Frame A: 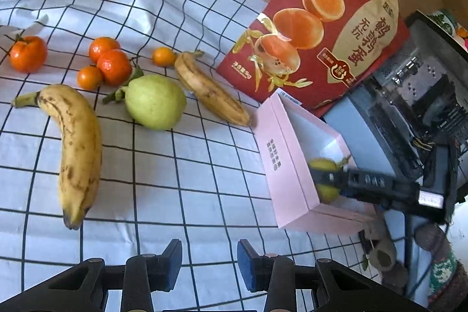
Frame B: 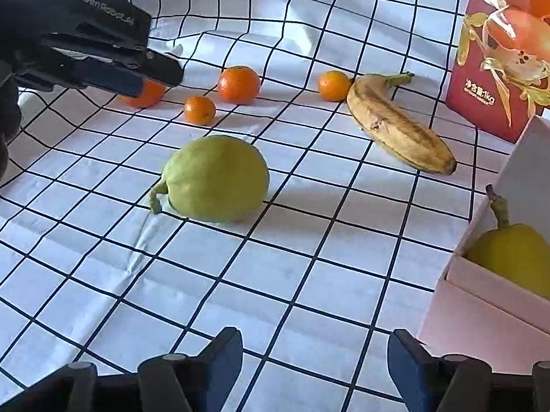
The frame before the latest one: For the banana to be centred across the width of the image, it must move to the right.
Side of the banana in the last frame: right.
